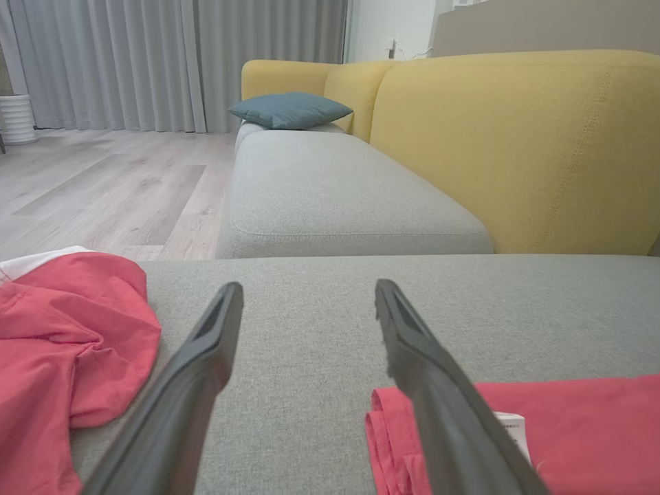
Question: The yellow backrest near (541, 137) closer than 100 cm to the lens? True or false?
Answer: true

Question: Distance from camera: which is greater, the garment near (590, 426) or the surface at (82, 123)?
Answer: surface at (82, 123)

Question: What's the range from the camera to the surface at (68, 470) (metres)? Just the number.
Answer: 0.169

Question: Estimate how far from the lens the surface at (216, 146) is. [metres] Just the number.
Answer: 2.873

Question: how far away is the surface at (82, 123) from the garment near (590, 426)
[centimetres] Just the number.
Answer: 423.8

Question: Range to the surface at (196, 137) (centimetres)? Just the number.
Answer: 319.3

